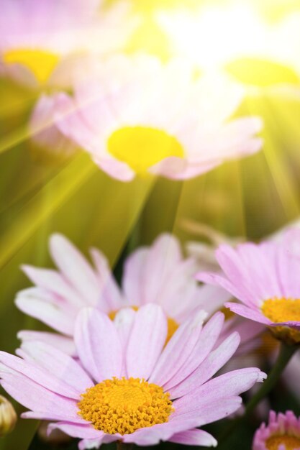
Of the pink petal located at (219,389) and the daisy petal cluster located at (104,290), which is a longer way from the camera? Use a full sentence. For the pink petal located at (219,389) versus the daisy petal cluster located at (104,290), the deeper object is the daisy petal cluster.
Let me know the depth of the yellow disc floret located at (124,405). [millimetres] Use a full sentence. The range from the camera to the yellow disc floret located at (124,405) is 172 mm.
Along whichever side is longest, how long is the daisy petal cluster located at (104,290) (millimetres)? Use a full sentence. Judging from the image, the daisy petal cluster located at (104,290) is about 46 mm long.
Estimate the physical length of the yellow disc floret located at (124,405) from the picture. [millimetres] Use a full sentence. The estimate for the length of the yellow disc floret located at (124,405) is 16 mm.
